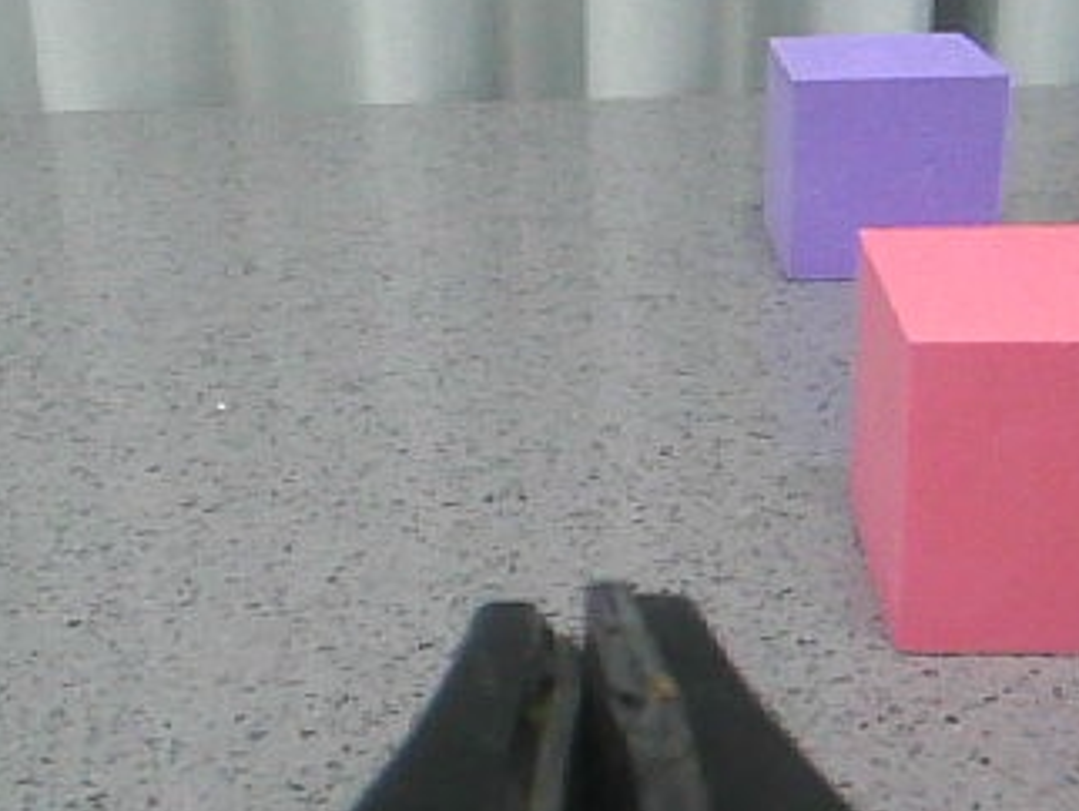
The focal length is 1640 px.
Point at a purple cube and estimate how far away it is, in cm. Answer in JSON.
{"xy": [882, 122], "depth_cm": 46.3}
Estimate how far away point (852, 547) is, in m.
0.332
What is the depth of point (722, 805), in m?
0.088
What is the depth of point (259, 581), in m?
0.326
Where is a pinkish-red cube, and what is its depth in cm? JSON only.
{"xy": [1060, 377], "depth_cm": 27.6}
